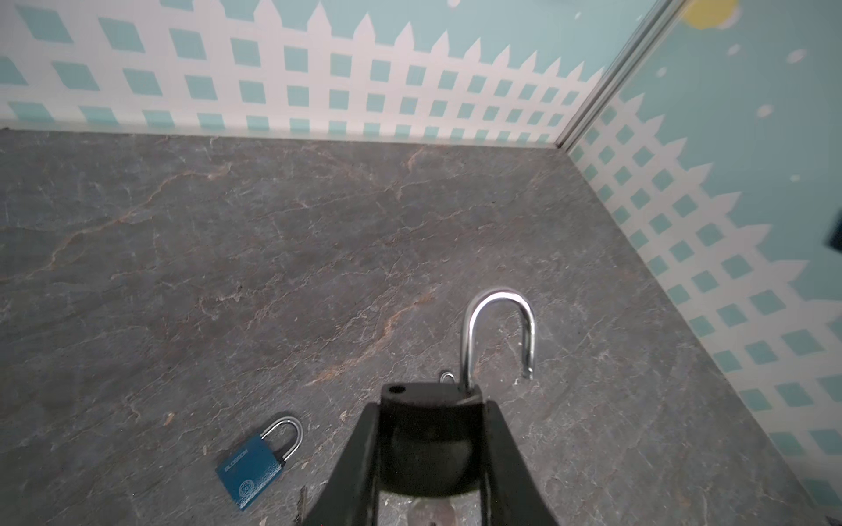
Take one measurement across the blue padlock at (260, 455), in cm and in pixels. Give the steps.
Physical span: about 3.7 cm
Edge pixels: (246, 441), (279, 475)
Apparent span = sqrt((279 - 246)^2 + (475 - 441)^2) = 47 px
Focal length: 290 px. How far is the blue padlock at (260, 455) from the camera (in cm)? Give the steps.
Distance = focal length * physical span / apparent span = 290 * 3.7 / 47 = 22.8 cm
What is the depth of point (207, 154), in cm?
38.7
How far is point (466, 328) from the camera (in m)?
0.096
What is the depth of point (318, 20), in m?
0.381
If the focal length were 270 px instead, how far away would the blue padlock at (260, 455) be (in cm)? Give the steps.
Distance = focal length * physical span / apparent span = 270 * 3.7 / 47 = 21.3 cm
